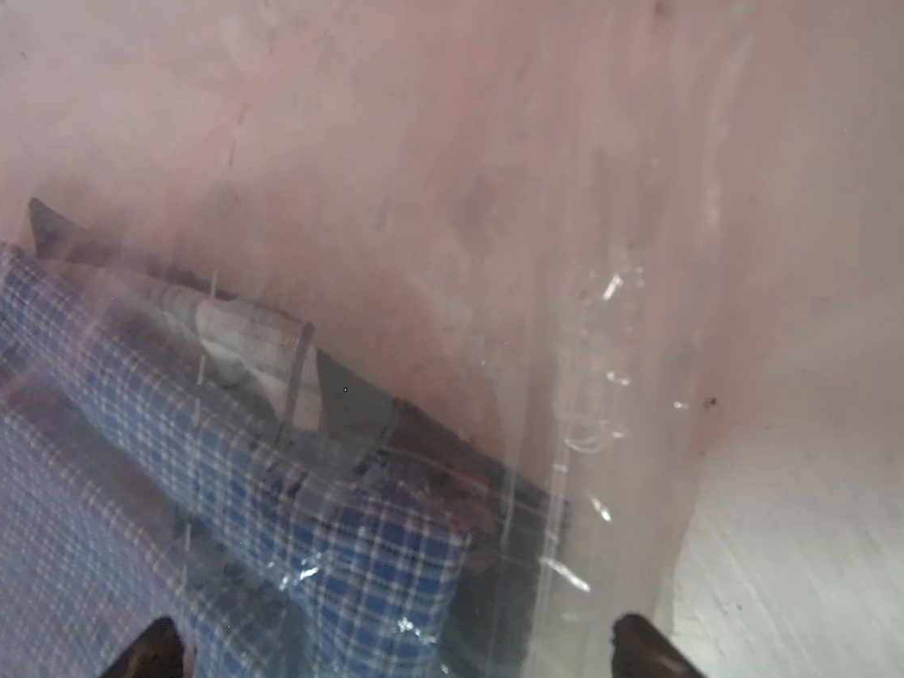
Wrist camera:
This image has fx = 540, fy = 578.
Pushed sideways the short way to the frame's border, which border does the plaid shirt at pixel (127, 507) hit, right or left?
left
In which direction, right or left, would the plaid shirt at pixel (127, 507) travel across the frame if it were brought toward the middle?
right
